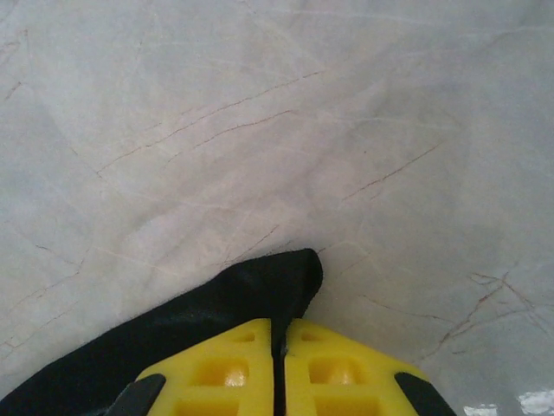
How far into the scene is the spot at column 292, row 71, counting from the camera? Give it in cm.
8.4cm
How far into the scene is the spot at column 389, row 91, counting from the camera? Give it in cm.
7.8cm
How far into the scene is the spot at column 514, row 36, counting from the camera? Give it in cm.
6.8cm
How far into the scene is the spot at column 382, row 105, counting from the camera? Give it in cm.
7.9cm
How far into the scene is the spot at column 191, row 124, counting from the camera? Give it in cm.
9.6cm
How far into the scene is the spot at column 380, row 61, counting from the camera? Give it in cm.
7.7cm
